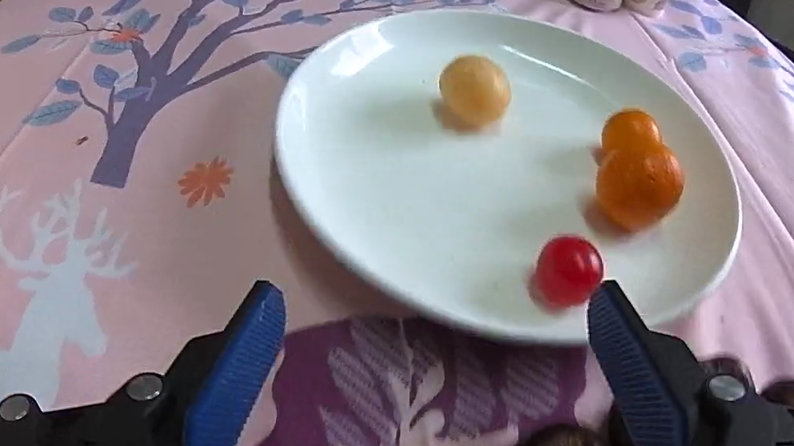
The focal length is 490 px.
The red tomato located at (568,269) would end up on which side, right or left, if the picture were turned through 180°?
left
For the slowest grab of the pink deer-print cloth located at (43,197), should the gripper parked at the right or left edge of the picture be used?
right
